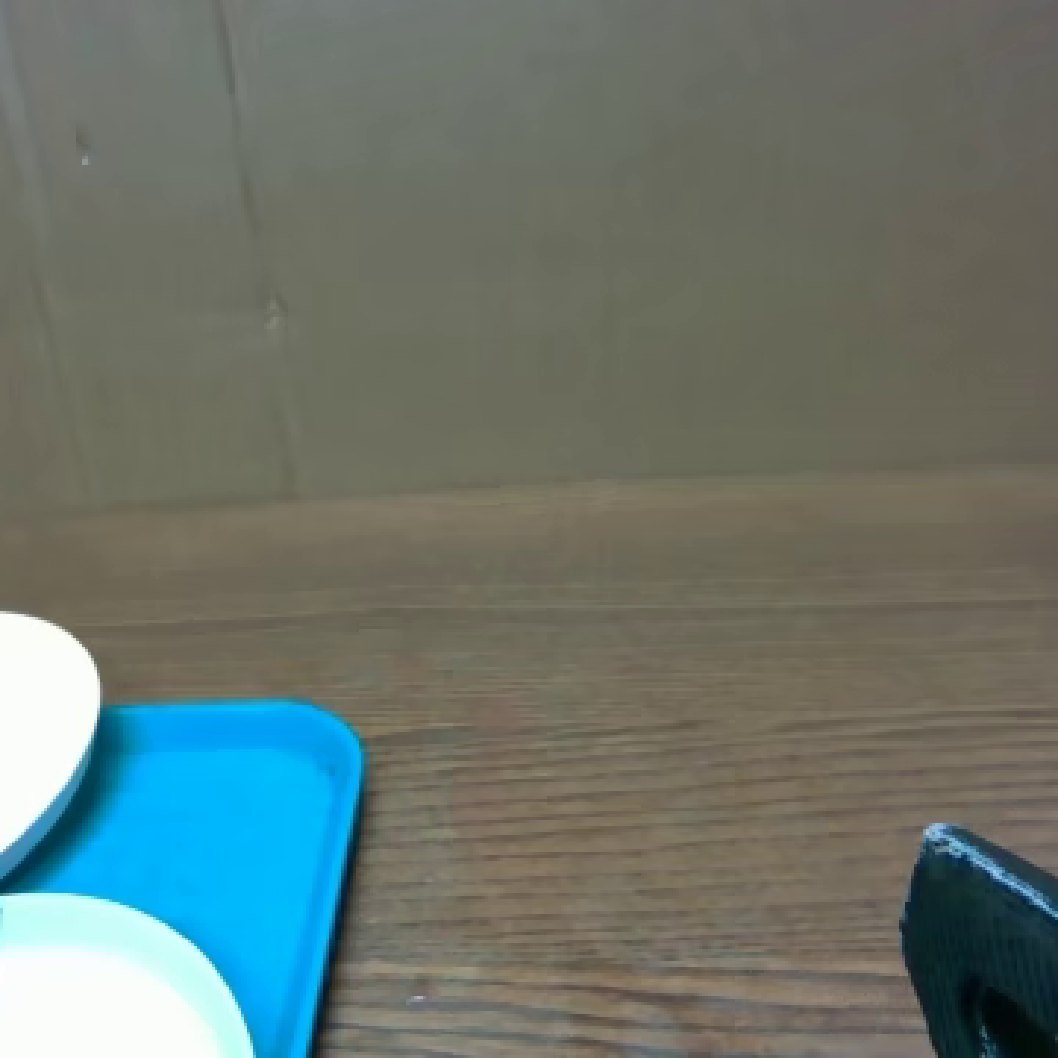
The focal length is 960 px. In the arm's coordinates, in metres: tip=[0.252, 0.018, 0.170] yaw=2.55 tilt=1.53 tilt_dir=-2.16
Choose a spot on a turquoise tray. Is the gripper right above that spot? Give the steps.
Turquoise tray: pixel (201, 836)
Going straight down, the gripper lands: below the image
Gap right in the image ≈ -0.111 m
Gap up in the image ≈ 0.199 m
Image right, in the arm's axes = (cos(yaw), sin(yaw)) = (cos(2.55), sin(2.55)) = (-0.830, 0.558)
Image up, in the arm's axes = (-sin(yaw), cos(yaw)) = (-0.558, -0.830)
Move = gap right × image right + gap up × image up = -0.111 × (-0.830, 0.558) + 0.199 × (-0.558, -0.830) = (-0.019, -0.227) m
New position = tip + move = (0.252, 0.018) + (-0.019, -0.227) = (0.233, -0.209) m
Distance to move = √((-0.019)² + (-0.227)²) = 0.228 m
Lined up (within 0.02 m)? 0.228 ≥ 0.02, so no
